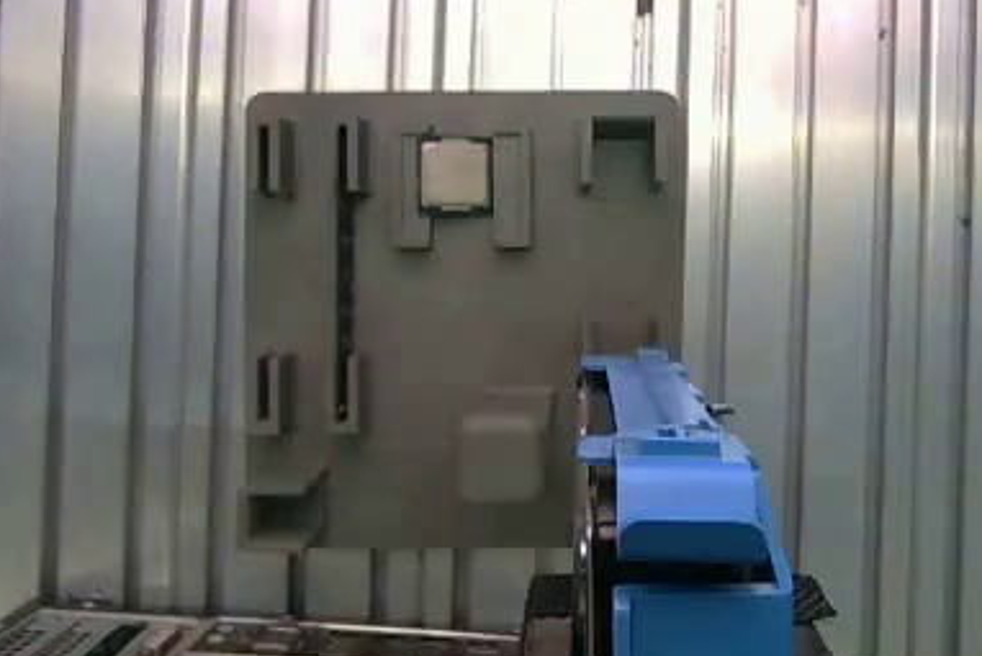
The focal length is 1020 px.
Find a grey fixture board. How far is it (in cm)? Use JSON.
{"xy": [448, 245], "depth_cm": 48.8}
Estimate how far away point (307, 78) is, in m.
0.50
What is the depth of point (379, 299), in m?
0.49
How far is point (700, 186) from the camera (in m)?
0.50
